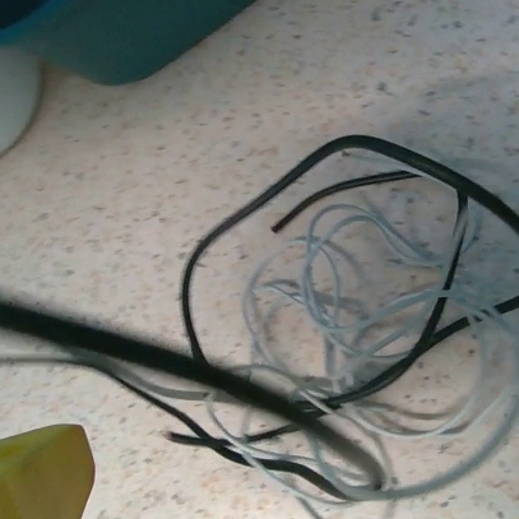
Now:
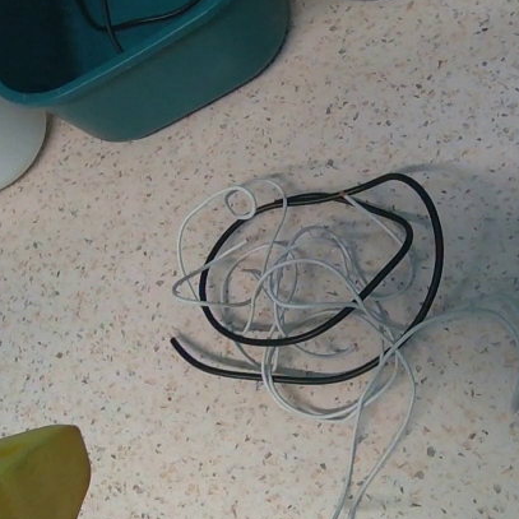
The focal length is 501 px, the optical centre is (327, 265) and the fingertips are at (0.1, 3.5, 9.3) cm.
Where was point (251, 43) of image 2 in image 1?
out of view
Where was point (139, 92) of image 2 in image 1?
[129, 15]
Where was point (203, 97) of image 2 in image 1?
[214, 16]
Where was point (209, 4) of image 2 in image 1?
out of view
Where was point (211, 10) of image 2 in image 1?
out of view
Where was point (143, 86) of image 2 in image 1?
[132, 5]
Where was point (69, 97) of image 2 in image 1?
[44, 28]
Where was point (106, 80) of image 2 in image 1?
[85, 0]
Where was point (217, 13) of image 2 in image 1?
out of view
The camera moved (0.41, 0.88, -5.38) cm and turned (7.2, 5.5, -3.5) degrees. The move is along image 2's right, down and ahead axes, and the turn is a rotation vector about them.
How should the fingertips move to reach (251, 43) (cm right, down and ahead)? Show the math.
Match in image 1: out of view, so can't triangulate
Depth ≈ 25.6 cm
Right of the camera = (x - centre x) × depth / focal length = (251 - 327) × 25.6 / 501 = -3.9 cm
Down from the camera = (y - centre y) × depth / focal length = (43 - 265) × 25.6 / 501 = -11.3 cm
Offset = (right, down, depth) - fingertips = (-3.9, -11.3, 25.6) - (0.1, 3.5, 9.3) = (-4.0, -14.8, 16.3) cm
Between the fingers? no
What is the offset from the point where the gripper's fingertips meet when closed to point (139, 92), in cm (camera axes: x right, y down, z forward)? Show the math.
Match in image 1: (129, 15)
Lens distortion: small
With the camera's turn undone = (129, 15) rotated by (-7.2, -5.5, 3.5) degrees = (98, 68)
Disparity in x = 98 - 139 = -41 px
Pixels from centre = 98 - 327 = -229 px
Depth = (focal length × move right - pixels from centre × move ahead) / disparity = (501 × 0.41 - (-229) × (-5.38)) / (-41) = (205.41 - 1232.02) / (-41) = -1026.61 / (-41) = 25.0 cm
Right of the camera = (x - centre x) × depth / focal length = (139 - 327) × 25.0 / 501 = -9.4 cm
Down from the camera = (y - centre y) × depth / focal length = (92 - 265) × 25.0 / 501 = -8.6 cm
Offset = (right, down, depth) - fingertips = (-9.4, -8.6, 25.0) - (0.1, 3.5, 9.3) = (-9.5, -12.1, 15.7) cm
Between the fingers? no
